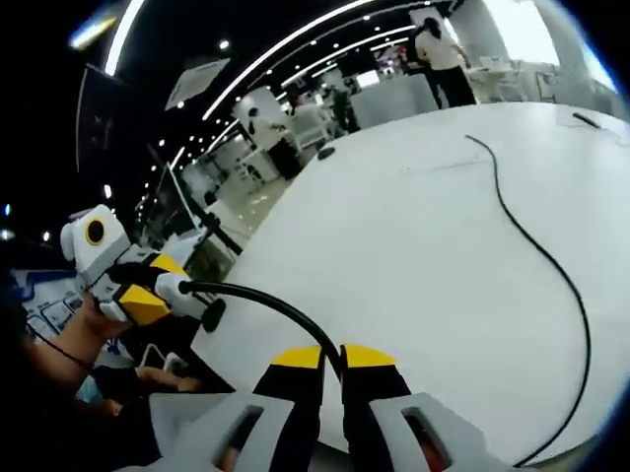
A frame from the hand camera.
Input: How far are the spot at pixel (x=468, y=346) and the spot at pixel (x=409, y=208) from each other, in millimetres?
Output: My estimate is 289 millimetres.
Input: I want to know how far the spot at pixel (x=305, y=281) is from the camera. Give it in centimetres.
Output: 40.6 centimetres.
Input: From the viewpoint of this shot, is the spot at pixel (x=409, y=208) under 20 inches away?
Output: yes
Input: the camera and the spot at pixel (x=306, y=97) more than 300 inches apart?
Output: no
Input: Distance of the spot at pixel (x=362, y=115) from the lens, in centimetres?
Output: Maybe 103.0 centimetres.
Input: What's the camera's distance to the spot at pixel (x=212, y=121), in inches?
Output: The spot at pixel (x=212, y=121) sits about 198.5 inches away.
